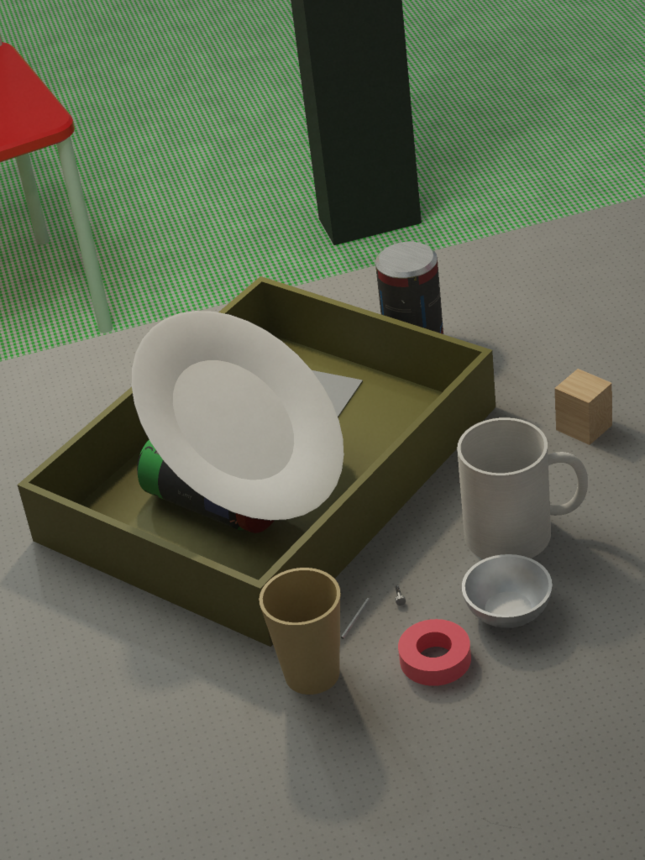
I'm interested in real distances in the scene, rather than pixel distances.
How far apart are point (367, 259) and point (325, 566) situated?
202.7 centimetres

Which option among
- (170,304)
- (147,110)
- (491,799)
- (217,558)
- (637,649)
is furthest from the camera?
(147,110)

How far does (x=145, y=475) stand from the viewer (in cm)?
183.5

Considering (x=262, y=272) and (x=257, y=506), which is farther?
(x=262, y=272)

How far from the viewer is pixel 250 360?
184.6cm

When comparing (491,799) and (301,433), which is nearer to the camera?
(491,799)

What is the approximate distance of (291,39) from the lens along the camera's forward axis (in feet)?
14.739

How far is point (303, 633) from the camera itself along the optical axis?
5.197 feet

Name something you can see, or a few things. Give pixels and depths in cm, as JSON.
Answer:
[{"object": "mug", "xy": [511, 496], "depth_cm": 169.6}, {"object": "bowl", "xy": [506, 589], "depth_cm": 171.4}]

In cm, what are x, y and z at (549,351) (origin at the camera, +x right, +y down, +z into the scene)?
(24.7, -8.5, 200.0)

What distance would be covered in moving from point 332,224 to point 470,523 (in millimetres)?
2048

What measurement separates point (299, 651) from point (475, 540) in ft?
0.784

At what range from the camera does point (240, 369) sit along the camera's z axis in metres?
1.836

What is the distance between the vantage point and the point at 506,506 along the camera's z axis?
1704mm

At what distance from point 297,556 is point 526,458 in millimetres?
247

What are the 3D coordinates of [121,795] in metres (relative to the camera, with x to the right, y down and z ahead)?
(-0.172, 0.314, 1.578)

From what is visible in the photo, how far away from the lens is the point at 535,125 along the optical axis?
4045 mm

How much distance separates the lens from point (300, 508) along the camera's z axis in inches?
69.45
